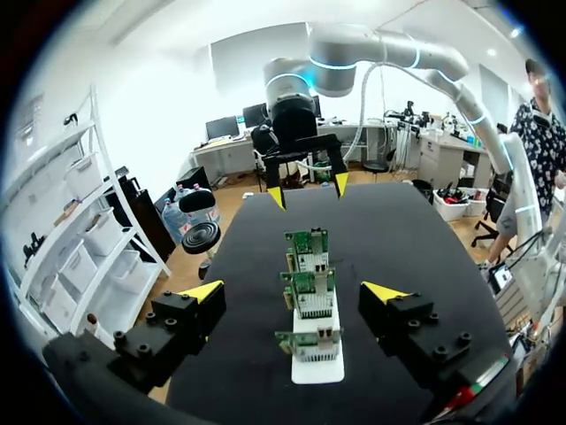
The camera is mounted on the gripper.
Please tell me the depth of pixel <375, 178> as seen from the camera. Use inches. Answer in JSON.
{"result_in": 92.8}
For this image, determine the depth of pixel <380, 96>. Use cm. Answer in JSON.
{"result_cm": 225.8}
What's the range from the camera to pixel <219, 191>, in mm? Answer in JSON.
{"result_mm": 2816}
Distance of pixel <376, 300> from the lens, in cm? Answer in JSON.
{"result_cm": 8.1}
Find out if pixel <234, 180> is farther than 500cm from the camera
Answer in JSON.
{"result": false}
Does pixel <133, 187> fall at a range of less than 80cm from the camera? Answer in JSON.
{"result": false}
